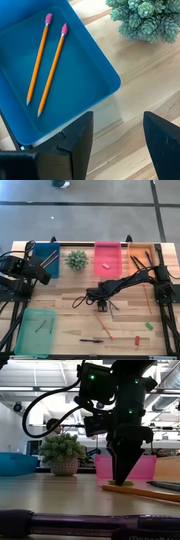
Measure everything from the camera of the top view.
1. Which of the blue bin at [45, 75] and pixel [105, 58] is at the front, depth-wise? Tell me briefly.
Pixel [105, 58].
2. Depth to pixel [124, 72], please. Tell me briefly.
About 331 millimeters from the camera.
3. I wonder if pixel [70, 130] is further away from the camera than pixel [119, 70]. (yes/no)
no
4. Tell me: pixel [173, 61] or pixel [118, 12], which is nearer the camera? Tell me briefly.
Looks like pixel [118, 12].
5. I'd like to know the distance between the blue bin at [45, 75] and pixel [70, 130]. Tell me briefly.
Approximately 278 millimeters.
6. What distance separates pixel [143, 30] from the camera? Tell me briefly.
About 246 millimeters from the camera.
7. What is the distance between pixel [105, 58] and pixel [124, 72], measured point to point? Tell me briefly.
Looks like 73 millimeters.
